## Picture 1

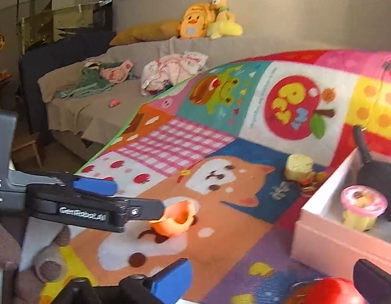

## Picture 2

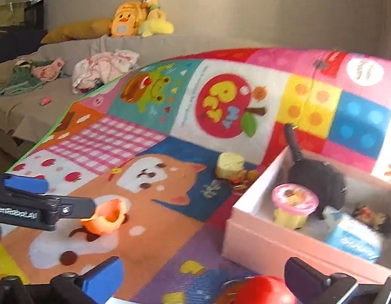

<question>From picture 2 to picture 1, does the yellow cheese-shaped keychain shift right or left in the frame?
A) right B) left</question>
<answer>A</answer>
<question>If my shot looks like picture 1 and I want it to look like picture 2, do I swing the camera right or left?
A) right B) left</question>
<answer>A</answer>
